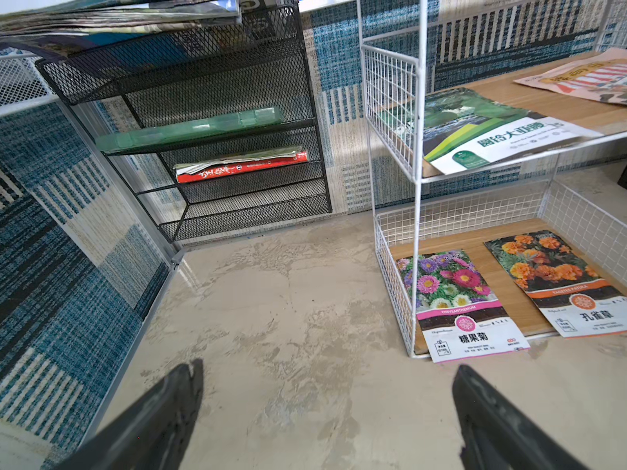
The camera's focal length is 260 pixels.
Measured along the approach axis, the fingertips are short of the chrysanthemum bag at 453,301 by 9.1 in.
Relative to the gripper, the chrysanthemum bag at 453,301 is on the right.
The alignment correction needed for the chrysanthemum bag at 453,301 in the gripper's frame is 7.4 in to the right and 6.8 in down.
